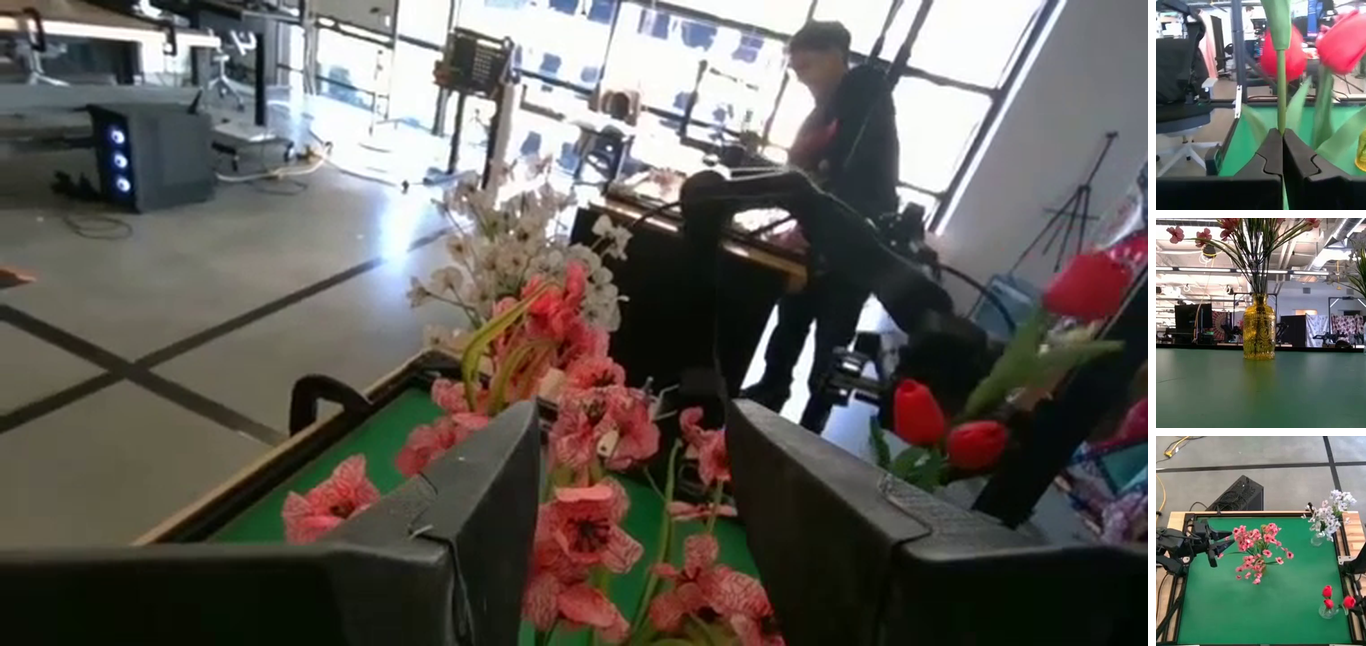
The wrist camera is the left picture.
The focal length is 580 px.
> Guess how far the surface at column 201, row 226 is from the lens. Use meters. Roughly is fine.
3.0 m
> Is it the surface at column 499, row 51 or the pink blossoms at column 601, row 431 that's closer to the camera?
The pink blossoms at column 601, row 431
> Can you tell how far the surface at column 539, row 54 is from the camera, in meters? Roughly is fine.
4.6 m
